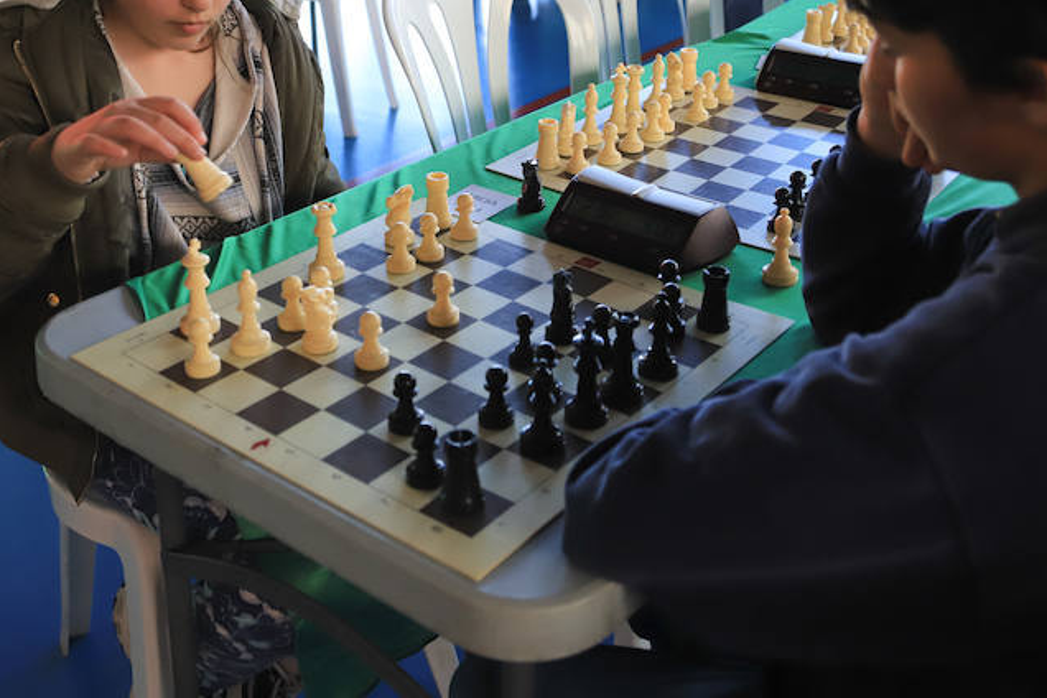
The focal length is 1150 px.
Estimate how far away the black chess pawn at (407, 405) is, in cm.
112.9
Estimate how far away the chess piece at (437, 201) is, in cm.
159.8
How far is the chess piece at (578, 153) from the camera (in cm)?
181.0
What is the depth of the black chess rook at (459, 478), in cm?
101.3
